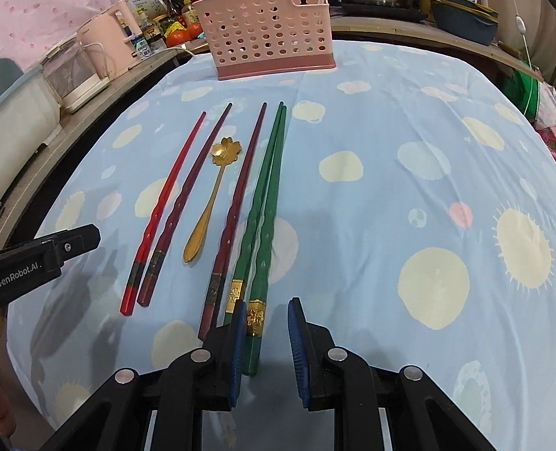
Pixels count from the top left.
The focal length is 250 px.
Of pixel 71,294 and pixel 261,40, the lower depth value goes to pixel 71,294.
The depth of pixel 467,251 is 12.3 centimeters.
Measured from the camera, pixel 100,276 is 16.3 centimeters away.
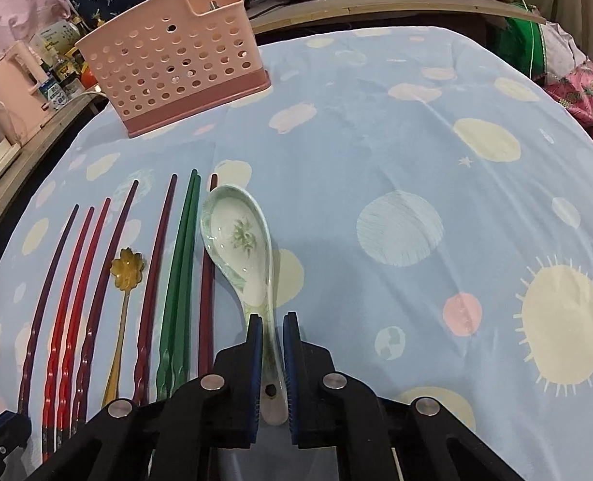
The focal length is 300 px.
Of pixel 492,110 and pixel 113,339, the lower depth value goes to pixel 113,339.
The depth of pixel 79,79 is 63.9 centimeters.
Measured from the camera, pixel 37,113 is 47.4 centimeters away.
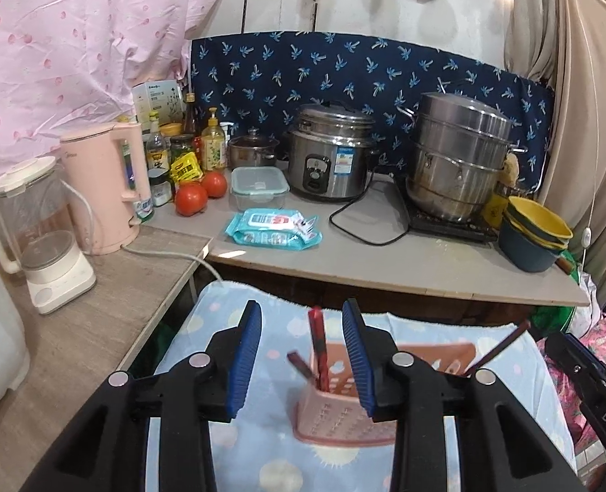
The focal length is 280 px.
Of pixel 372,243 and pixel 305,60, the lower depth value goes to pixel 372,243.
The depth of pixel 264,271 is 56.4 centimeters.
Measured from the camera, pixel 201,58 is 85.5 centimeters away.
